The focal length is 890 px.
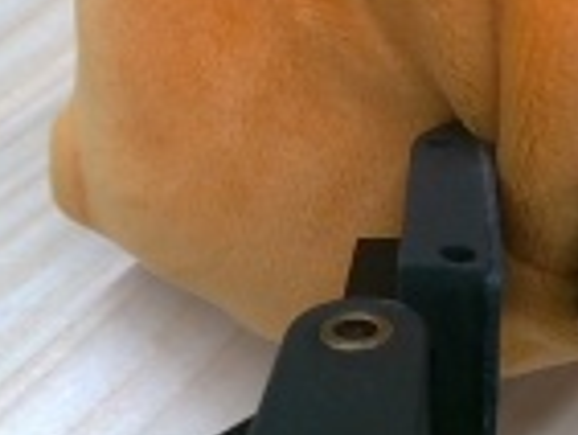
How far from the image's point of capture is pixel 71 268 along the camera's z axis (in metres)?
0.178

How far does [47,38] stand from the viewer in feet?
0.710

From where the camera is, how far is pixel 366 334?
7.1 cm

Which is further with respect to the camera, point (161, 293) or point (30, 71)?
point (30, 71)

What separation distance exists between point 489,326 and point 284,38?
39 millimetres

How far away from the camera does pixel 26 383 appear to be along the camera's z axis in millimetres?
166

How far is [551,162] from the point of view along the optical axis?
0.086 metres

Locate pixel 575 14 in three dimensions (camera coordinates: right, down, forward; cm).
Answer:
(2.7, -1.9, 7.9)

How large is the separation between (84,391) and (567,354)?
0.092m

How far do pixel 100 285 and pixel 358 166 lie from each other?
9.0 centimetres

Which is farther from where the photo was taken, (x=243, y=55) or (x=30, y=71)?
(x=30, y=71)

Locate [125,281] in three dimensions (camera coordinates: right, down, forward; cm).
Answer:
(-2.9, 1.1, 17.5)

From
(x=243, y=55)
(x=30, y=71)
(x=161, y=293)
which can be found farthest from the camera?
(x=30, y=71)

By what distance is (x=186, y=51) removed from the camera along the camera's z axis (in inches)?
3.91

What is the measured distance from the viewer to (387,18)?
8.9 cm

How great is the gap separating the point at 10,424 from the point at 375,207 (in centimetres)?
9.0

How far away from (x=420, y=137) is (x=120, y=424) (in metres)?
0.088

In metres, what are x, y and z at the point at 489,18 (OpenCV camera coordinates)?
(0.020, -0.019, 0.084)

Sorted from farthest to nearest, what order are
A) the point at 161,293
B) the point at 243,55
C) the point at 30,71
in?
the point at 30,71, the point at 161,293, the point at 243,55

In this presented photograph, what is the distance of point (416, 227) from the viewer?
78mm

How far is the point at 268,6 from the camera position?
93 millimetres
